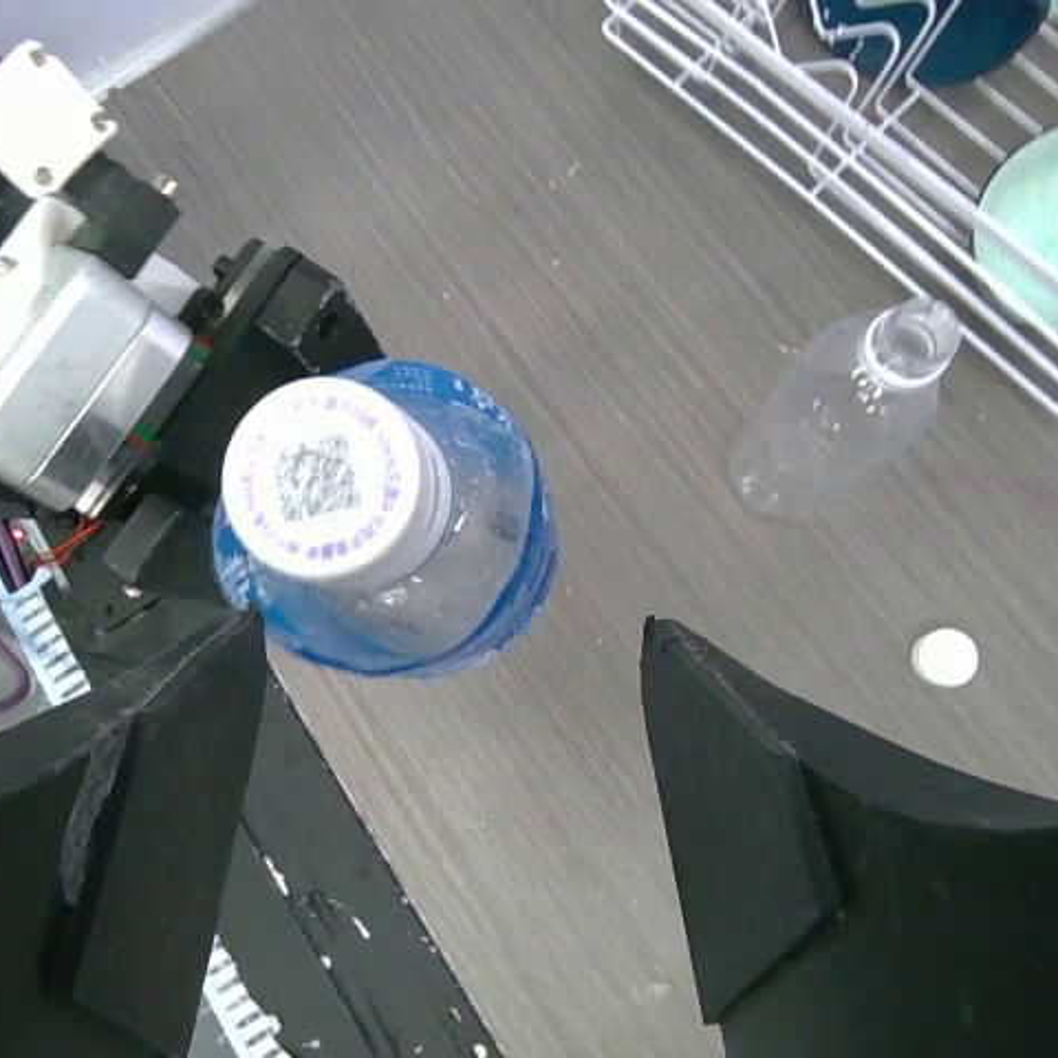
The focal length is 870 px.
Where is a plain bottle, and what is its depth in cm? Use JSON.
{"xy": [854, 402], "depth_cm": 34.4}
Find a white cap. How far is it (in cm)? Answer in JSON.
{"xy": [336, 486], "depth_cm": 11.8}
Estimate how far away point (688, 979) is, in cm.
47.0
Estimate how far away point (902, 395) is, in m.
0.330
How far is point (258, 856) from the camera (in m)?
0.501
